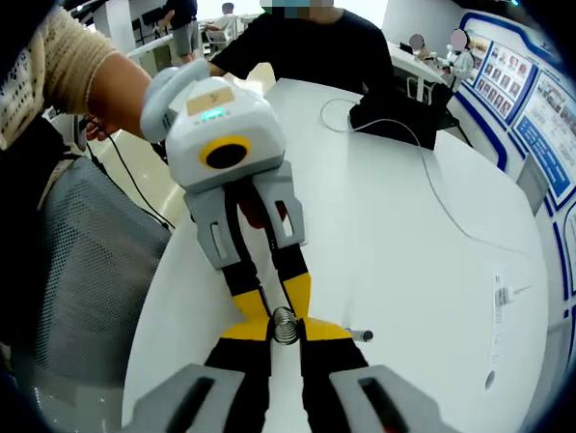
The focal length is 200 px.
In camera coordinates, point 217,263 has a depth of 13.9 centimeters.
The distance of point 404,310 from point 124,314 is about 38.0 centimeters.
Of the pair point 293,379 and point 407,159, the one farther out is point 407,159.
